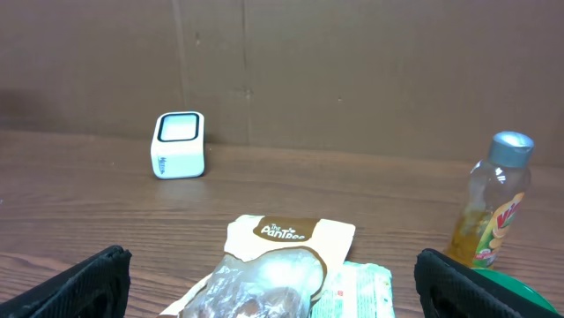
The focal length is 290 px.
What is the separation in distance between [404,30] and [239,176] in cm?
39.3

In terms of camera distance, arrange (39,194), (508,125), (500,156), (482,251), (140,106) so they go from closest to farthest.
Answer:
1. (500,156)
2. (482,251)
3. (39,194)
4. (508,125)
5. (140,106)

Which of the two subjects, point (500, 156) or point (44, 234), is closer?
point (500, 156)

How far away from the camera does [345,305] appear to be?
0.26 meters

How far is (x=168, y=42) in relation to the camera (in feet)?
1.94

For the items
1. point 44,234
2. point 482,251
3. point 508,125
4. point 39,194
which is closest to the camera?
point 482,251

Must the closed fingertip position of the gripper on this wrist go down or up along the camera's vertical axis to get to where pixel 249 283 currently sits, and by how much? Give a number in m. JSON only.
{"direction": "down", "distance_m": 0.077}

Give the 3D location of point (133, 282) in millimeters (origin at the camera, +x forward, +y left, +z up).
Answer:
(309, 159, -135)

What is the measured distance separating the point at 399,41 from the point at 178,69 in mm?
445

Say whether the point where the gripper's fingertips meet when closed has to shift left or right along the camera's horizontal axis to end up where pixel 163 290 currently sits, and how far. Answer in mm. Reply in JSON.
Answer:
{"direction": "left", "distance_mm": 122}

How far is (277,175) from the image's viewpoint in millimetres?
525

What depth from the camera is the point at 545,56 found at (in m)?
0.48

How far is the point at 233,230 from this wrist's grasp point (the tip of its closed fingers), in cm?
25.6

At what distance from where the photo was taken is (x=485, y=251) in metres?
0.29

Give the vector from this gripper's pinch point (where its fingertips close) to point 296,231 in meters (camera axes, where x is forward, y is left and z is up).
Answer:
(0.241, -0.020, -0.052)

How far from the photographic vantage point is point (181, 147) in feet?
1.63

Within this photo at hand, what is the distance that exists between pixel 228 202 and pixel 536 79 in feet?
1.89

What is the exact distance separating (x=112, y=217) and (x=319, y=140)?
1.335ft

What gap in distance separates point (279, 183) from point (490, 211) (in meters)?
0.31

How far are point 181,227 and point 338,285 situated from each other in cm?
22.7

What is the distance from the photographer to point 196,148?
1.638ft

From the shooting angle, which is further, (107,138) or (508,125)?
(107,138)

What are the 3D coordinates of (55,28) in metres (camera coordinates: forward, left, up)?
(0.625, 0.494, 0.285)

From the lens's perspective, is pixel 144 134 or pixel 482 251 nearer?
pixel 482 251

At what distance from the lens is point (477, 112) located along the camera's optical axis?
53.9cm

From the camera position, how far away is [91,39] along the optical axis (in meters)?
0.62

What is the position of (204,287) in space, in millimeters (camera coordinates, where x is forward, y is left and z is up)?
(261, 69, -119)
